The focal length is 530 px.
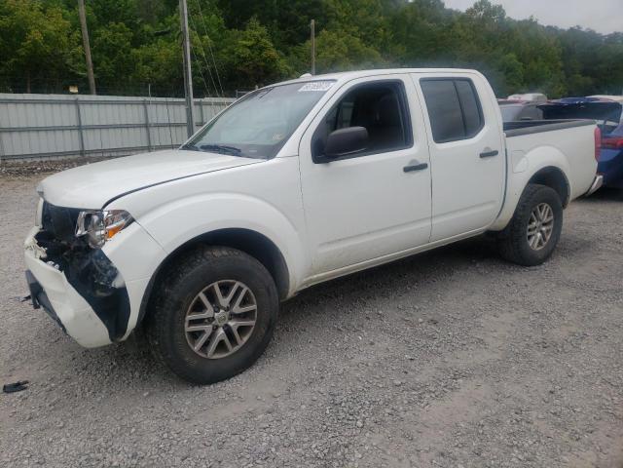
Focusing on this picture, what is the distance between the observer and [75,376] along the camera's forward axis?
10.9 feet

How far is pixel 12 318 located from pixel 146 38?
50623 mm

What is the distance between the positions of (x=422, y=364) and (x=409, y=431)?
2.38 ft

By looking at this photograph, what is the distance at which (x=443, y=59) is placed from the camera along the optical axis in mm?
72938

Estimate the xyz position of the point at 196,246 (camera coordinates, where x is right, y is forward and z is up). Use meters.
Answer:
(-0.68, 3.13, -0.07)

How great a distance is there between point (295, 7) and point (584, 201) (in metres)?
59.3

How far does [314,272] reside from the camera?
360cm

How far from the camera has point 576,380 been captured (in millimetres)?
3133

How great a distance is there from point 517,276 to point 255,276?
9.50 ft

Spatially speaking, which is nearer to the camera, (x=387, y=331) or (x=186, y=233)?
(x=186, y=233)

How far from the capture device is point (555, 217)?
17.3ft

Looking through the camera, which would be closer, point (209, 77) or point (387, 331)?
point (387, 331)

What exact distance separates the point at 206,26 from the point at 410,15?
40.4 metres

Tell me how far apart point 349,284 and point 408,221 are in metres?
1.08

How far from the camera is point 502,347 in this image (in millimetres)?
3570

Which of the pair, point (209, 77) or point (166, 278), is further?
point (209, 77)

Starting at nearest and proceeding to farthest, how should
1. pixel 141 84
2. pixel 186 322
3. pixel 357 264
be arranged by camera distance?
pixel 186 322 < pixel 357 264 < pixel 141 84

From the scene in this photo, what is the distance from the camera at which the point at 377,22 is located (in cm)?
6969

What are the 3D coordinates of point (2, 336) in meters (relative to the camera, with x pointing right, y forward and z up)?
(-2.26, 3.87, -0.75)

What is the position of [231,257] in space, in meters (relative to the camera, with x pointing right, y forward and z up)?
(-0.47, 3.10, -0.14)

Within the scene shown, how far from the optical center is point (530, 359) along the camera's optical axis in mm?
3402

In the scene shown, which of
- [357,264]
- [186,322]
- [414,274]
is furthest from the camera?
[414,274]

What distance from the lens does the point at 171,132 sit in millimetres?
19500
